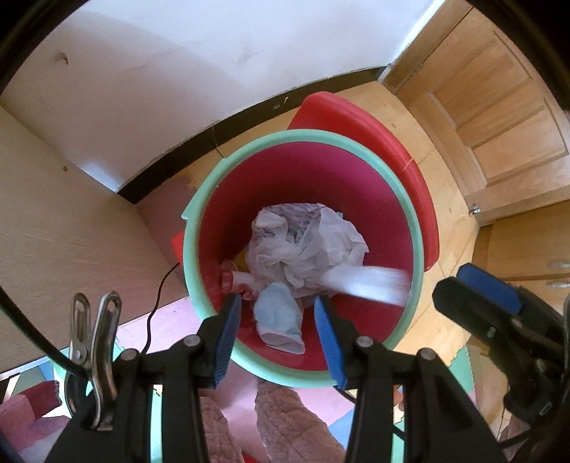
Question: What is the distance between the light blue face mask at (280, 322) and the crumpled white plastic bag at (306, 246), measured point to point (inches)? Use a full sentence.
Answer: distance from the light blue face mask at (280, 322) to the crumpled white plastic bag at (306, 246) is roughly 4.0 in

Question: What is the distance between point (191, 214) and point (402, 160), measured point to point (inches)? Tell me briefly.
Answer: distance from point (191, 214) to point (402, 160) is roughly 9.8 in

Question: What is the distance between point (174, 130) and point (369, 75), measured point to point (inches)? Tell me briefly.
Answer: distance from point (174, 130) to point (369, 75) is roughly 38.4 in

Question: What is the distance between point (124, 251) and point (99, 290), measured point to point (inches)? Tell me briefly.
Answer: distance from point (124, 251) to point (99, 290) is roughly 6.9 in

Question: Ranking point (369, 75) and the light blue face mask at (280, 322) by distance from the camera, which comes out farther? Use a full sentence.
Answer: From the camera's viewpoint, the farther of point (369, 75) and the light blue face mask at (280, 322) is point (369, 75).

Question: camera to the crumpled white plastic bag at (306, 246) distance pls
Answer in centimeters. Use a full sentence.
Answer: Looking through the camera, the crumpled white plastic bag at (306, 246) is about 27.6 cm away.

